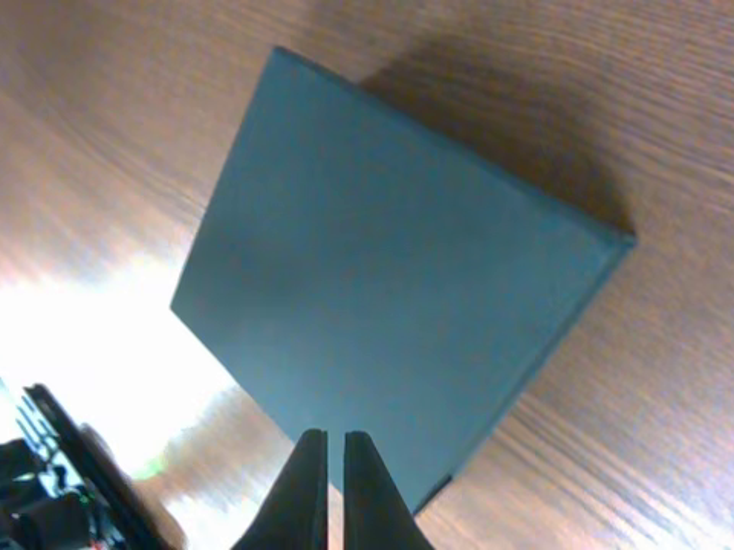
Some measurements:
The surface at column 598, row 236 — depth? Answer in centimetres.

About 19 cm

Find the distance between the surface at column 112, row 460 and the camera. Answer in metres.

About 0.54 m

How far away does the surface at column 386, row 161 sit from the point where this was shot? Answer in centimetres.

About 23 cm

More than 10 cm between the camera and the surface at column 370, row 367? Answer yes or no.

Yes

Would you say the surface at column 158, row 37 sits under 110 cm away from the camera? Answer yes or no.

Yes

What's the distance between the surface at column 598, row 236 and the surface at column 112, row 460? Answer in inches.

About 22 in

